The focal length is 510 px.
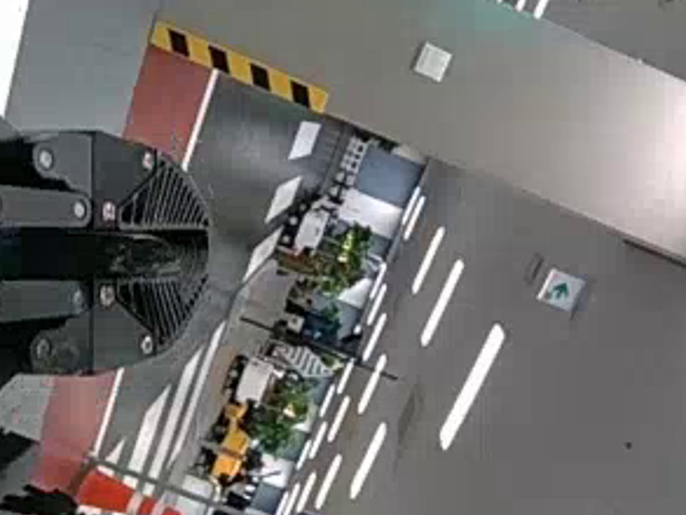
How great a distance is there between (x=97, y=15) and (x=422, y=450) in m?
4.762

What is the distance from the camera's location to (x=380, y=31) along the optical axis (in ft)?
6.911

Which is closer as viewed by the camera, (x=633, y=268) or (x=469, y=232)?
(x=633, y=268)

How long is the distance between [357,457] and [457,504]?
427.4 cm

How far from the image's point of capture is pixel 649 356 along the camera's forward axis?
239.9 cm

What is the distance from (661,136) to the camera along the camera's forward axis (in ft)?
6.861

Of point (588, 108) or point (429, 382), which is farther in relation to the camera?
point (429, 382)

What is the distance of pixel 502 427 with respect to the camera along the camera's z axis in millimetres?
3677

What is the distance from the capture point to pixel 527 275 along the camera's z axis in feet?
14.217

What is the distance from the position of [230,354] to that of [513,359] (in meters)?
5.377

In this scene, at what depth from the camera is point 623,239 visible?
303.0cm

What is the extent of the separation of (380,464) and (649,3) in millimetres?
5842

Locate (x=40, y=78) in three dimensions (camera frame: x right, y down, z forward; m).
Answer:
(-0.971, -0.579, 1.667)

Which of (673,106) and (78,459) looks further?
(78,459)

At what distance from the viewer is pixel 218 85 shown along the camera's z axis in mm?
3424

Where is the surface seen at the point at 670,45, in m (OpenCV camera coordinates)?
(2.263, -1.465, 3.341)

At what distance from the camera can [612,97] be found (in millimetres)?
2076

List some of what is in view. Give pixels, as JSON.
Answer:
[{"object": "packet", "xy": [76, 256]}]
